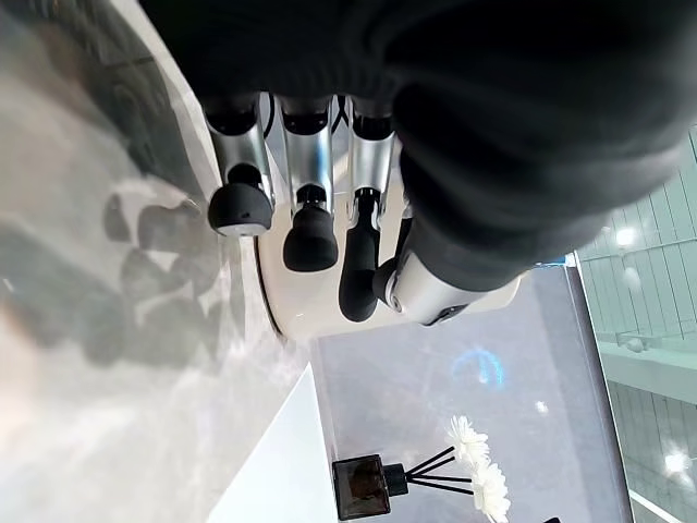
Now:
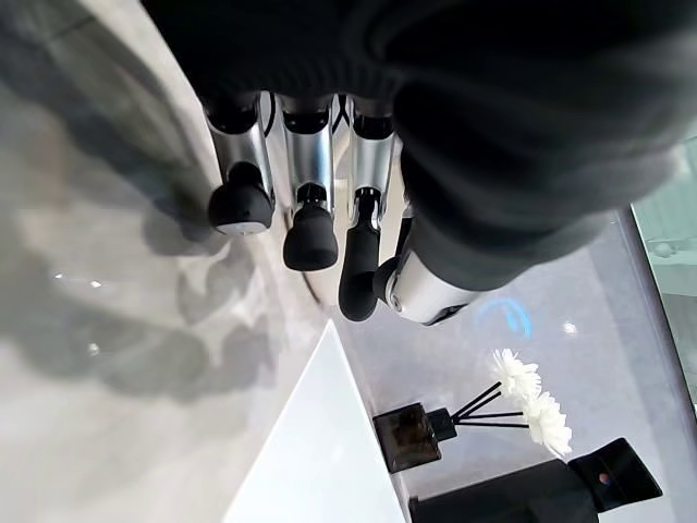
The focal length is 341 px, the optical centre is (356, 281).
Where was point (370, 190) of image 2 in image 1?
on the gripper
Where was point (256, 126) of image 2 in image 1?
on the gripper
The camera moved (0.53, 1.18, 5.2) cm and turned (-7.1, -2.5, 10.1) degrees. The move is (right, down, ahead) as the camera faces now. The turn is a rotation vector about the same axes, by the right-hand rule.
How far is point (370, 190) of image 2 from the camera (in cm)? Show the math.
Match in image 1: it moves with the camera, so can't triangulate
Depth by eye ≈ 13.9 cm
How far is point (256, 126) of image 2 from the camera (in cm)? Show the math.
Match in image 1: it moves with the camera, so can't triangulate
Depth by eye ≈ 10.9 cm
